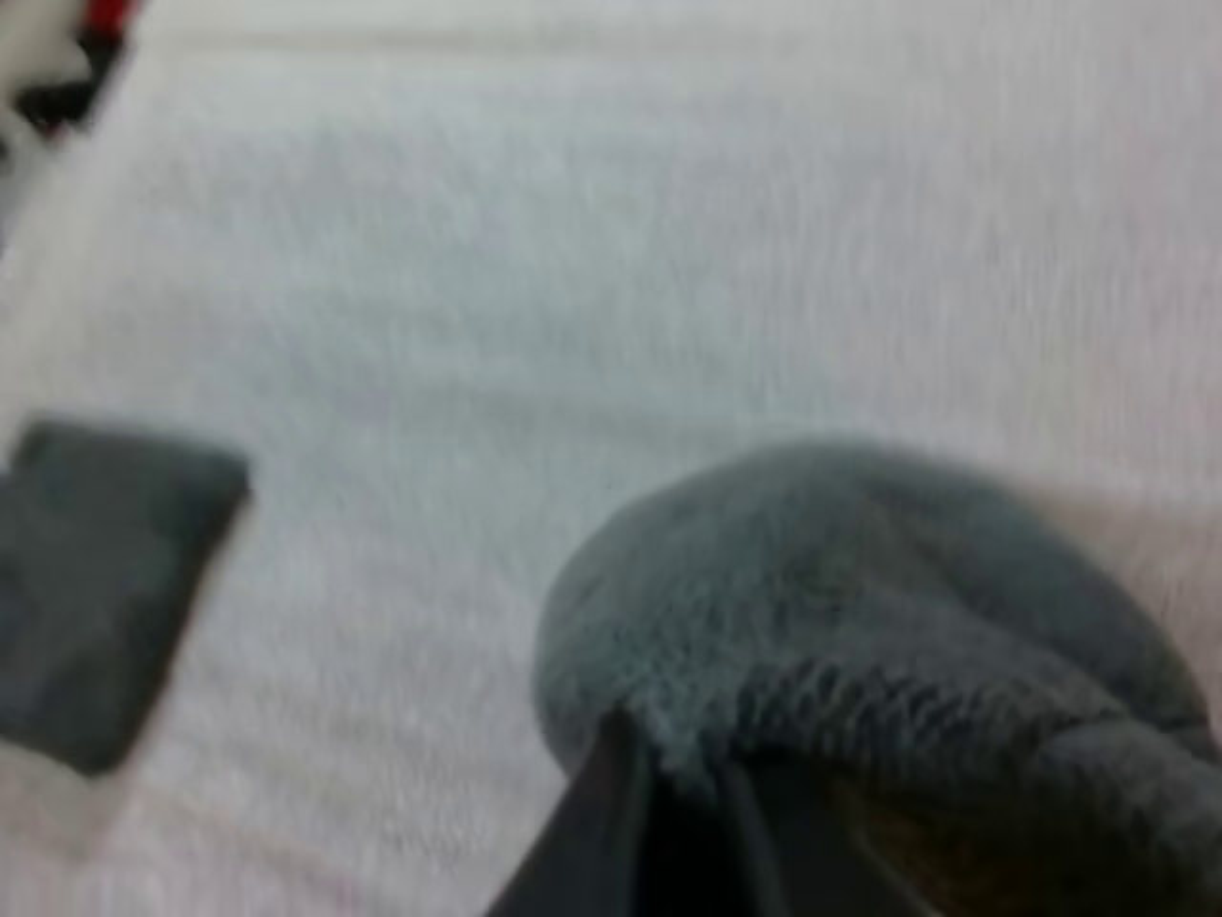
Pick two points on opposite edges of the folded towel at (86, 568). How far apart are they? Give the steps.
Real size: about 14.0 cm
Endpoints: (11, 739), (145, 435)
Size in the image = sqrt((145 - 11)^2 + (739 - 435)^2) = 332 px
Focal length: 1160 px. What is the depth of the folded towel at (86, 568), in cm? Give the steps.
Depth = focal length * real size / size in the image = 1160 * 14.0 / 332 = 48.9 cm
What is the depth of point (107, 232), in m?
0.61
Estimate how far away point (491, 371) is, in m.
0.51
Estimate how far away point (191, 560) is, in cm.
50.5
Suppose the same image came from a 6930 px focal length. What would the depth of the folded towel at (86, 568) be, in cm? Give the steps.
Depth = focal length * real size / size in the image = 6930 * 14.0 / 332 = 292.2 cm
